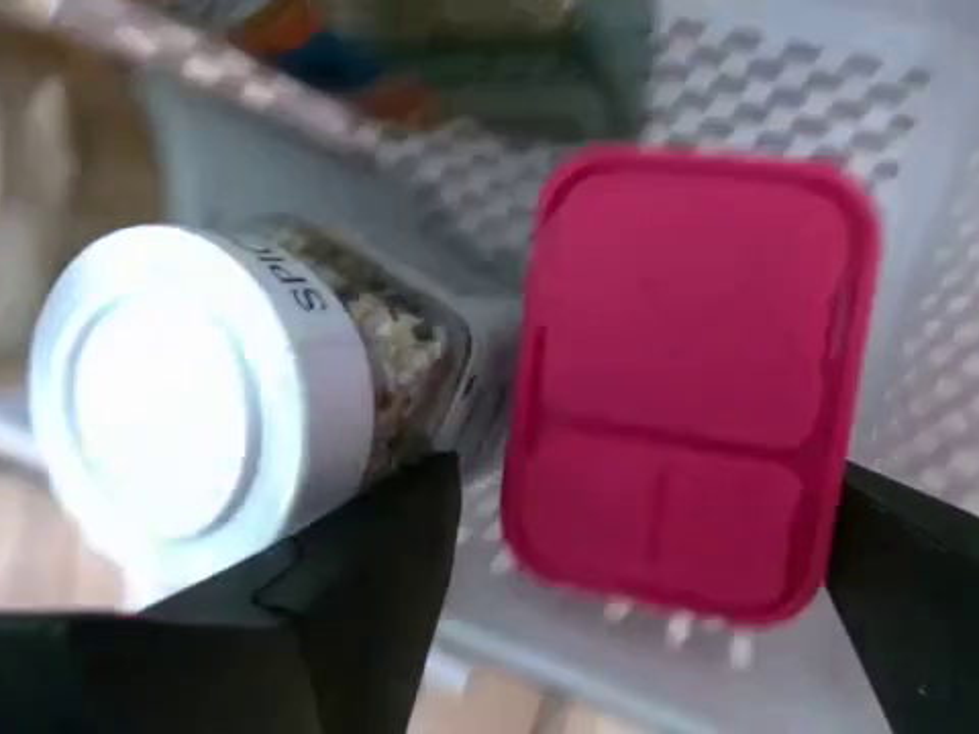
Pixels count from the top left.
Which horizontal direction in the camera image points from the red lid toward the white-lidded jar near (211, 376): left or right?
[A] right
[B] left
B
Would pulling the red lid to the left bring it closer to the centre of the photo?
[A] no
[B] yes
B
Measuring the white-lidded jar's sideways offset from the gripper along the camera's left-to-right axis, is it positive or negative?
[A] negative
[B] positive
A
